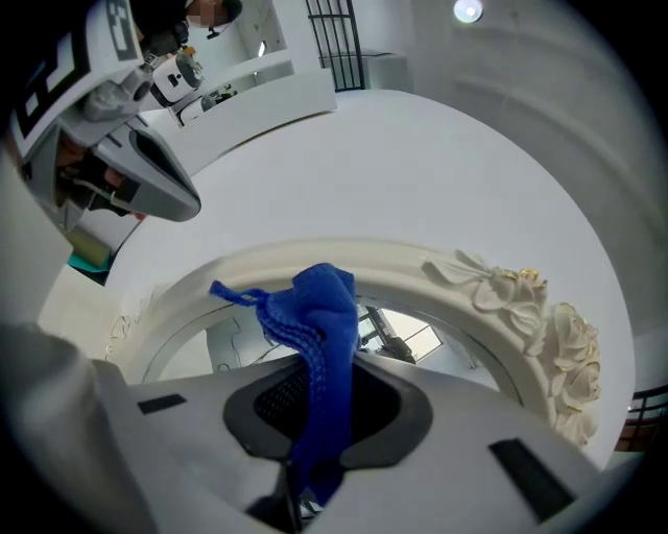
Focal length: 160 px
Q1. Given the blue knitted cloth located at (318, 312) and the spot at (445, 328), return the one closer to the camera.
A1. The blue knitted cloth located at (318, 312).

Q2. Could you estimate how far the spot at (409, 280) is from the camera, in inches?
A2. 4.3 inches.

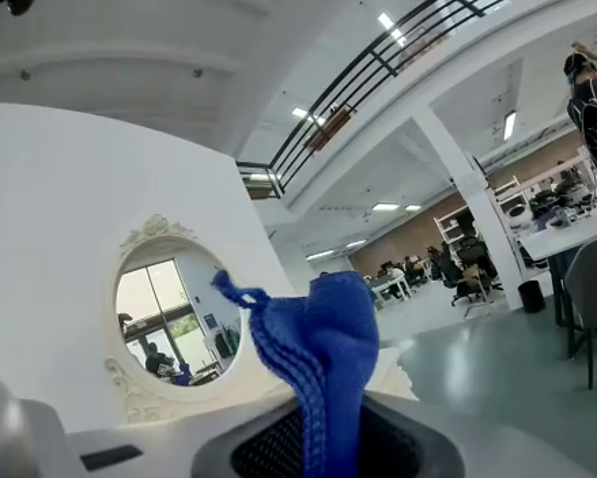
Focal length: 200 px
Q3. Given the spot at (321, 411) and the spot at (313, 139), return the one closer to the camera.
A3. The spot at (321, 411).

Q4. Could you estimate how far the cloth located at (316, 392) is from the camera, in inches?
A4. 2.7 inches.

